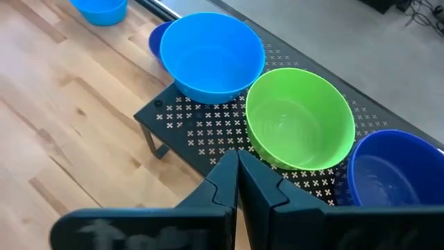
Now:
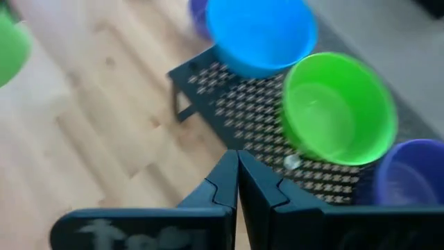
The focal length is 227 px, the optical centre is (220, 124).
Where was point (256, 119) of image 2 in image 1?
[227, 142]
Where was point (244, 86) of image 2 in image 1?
[210, 114]
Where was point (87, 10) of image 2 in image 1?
[50, 66]
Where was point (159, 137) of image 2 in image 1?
[142, 176]
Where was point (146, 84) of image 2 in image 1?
[120, 126]
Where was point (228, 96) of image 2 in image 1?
[197, 125]
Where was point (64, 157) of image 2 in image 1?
[44, 218]
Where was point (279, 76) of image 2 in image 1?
[241, 97]
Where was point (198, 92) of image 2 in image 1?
[167, 126]
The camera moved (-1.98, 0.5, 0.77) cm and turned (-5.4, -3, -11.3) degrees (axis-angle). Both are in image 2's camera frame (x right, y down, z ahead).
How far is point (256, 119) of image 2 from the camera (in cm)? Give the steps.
Match in image 1: (227, 142)
Lens distortion: small
Corrected for the turn = (227, 142) rotated by (5.4, 3, 11.3) degrees = (237, 123)
Parallax in x = 237 - 256 = -19 px
Pixels from centre = 237 - 220 = 17 px
Depth = (focal length × move right - pixels from centre × move ahead) / parallax = (227 × (-1.98) - 17 × 0.77) / (-19) = (-449.46 - 13.09) / (-19) = -462.55 / (-19) = 24.3 cm
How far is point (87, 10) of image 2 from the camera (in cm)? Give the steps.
Match in image 1: (50, 66)
Lens distortion: small
Corrected for the turn = (50, 66) rotated by (5.4, 3, 11.3) degrees = (79, 14)
Parallax in x = 79 - 87 = -8 px, too small to triangulate
Depth ≈ 43.7 cm
